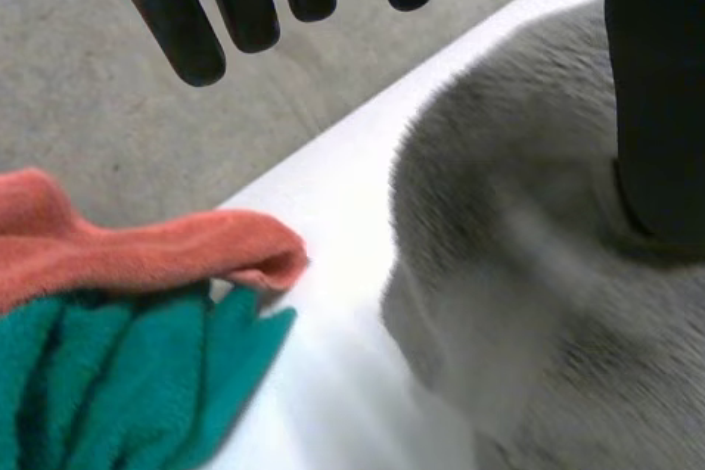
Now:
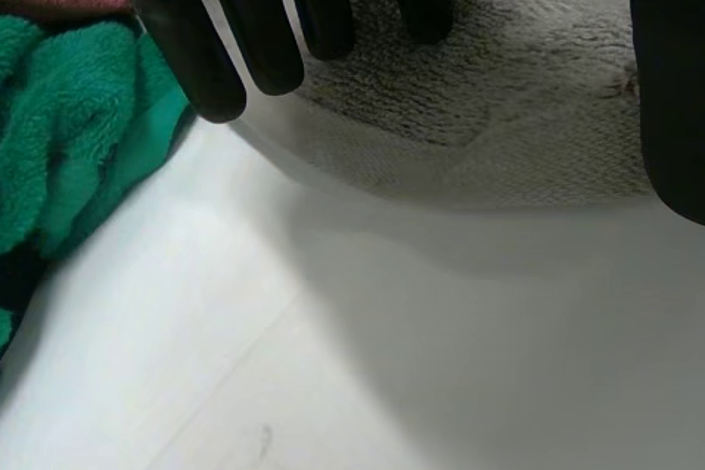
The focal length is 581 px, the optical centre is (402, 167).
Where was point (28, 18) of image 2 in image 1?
[124, 302]
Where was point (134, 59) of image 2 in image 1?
[201, 352]
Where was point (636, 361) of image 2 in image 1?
out of view
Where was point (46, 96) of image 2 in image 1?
[124, 418]
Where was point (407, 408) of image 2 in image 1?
out of view
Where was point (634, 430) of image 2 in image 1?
out of view
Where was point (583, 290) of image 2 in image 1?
out of view
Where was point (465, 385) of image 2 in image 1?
out of view
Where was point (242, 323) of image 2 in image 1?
out of view
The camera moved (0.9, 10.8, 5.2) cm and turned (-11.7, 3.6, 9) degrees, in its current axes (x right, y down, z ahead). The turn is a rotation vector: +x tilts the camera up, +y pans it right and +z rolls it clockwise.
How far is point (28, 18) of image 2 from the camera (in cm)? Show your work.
Same point in image 1: (124, 302)
Lens distortion: small
Corrected for the turn = (124, 302) rotated by (11.7, -3.6, -9) degrees = (104, 228)
Disparity in y = 228 - 18 = 210 px
Pixels from centre = 228 - 167 = 61 px
Depth = (focal length * move down - pixels from centre * move ahead) / disparity = (581 * 10.8 - 61 * 5.2) / 210 = (6274.8 - 317.2) / 210 = 5957.6 / 210 = 28.4 cm
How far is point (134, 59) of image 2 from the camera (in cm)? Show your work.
Same point in image 1: (201, 352)
Lens distortion: small
Corrected for the turn = (201, 352) rotated by (11.7, -3.6, -9) degrees = (192, 261)
Disparity in y = 261 - 59 = 202 px
Pixels from centre = 261 - 167 = 94 px
Depth = (focal length * move down - pixels from centre * move ahead) / disparity = (581 * 10.8 - 94 * 5.2) / 202 = (6274.8 - 488.8) / 202 = 5786 / 202 = 28.6 cm
